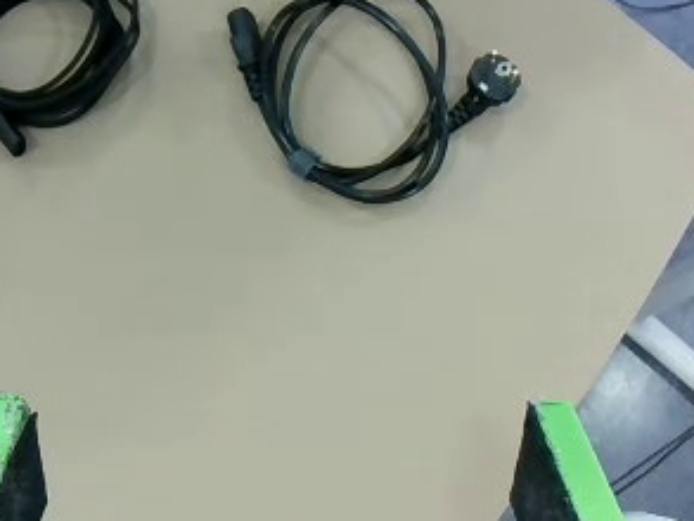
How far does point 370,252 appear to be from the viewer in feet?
1.794

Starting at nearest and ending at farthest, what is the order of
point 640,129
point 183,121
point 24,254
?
point 24,254 → point 183,121 → point 640,129

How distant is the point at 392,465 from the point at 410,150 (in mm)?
201

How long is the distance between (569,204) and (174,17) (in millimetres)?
303

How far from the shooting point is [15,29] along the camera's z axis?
54.9cm

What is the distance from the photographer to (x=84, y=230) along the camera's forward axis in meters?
0.519

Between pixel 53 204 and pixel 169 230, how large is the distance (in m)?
0.076

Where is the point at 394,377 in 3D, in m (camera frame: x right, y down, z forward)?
(0.030, 0.072, 0.527)

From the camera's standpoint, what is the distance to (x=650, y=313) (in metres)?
1.413

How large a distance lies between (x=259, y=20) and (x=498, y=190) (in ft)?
0.664

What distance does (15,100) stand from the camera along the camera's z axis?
516mm

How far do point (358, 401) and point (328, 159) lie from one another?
0.518 feet

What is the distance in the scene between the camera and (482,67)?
0.563 m

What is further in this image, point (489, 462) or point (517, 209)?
point (517, 209)

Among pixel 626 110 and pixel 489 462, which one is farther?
pixel 626 110

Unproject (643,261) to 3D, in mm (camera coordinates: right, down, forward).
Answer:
(207, 3, 579)

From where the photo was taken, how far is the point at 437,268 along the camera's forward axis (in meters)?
0.552

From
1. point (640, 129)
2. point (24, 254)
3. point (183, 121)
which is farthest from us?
point (640, 129)

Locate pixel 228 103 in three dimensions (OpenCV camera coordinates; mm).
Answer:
(-78, -104, 560)

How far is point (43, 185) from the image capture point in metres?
0.523

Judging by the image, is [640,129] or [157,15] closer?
[157,15]

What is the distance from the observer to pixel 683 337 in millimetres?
1548

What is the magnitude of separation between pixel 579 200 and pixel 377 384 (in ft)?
0.634
